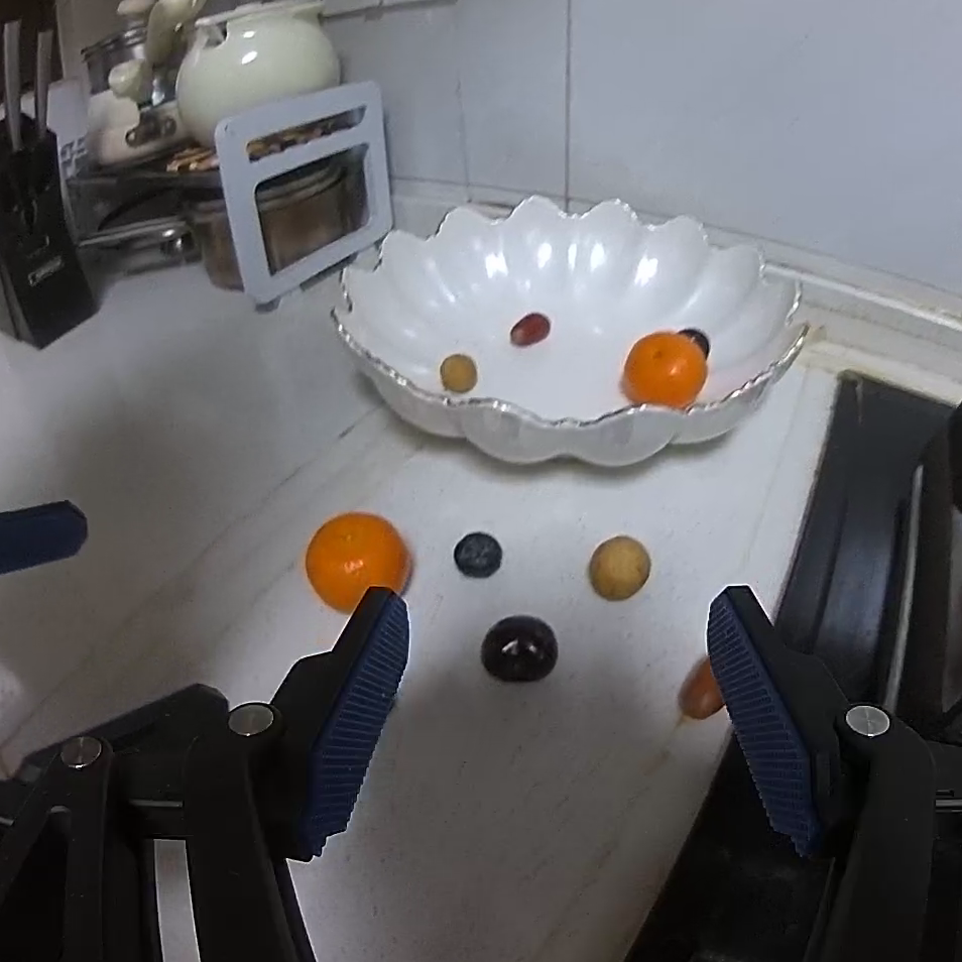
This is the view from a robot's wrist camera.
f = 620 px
Order the mandarin and the white scalloped bowl by distance to the camera: which is closest? the mandarin
From the camera, how far is the blueberry? ~27.0cm
Which of the dark plum and the teapot is at the greater distance from the camera? the teapot
What's the camera depth reading for the yellow fruit? ~36.5cm
